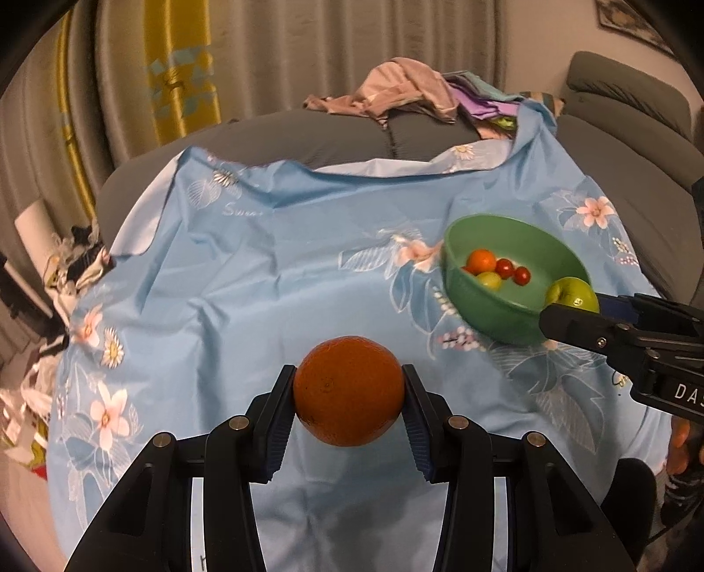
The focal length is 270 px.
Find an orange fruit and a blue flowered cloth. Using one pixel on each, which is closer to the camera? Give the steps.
Orange fruit: pixel (348, 386), depth ~ 9.2 cm
Blue flowered cloth: pixel (255, 265), depth ~ 36.2 cm
Comparison: 9.2 < 36.2
Closer: orange fruit
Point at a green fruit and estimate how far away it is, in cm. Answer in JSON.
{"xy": [570, 291], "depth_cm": 11.1}
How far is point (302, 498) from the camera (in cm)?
18.1
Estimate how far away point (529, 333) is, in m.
0.239
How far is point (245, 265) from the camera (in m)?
0.362
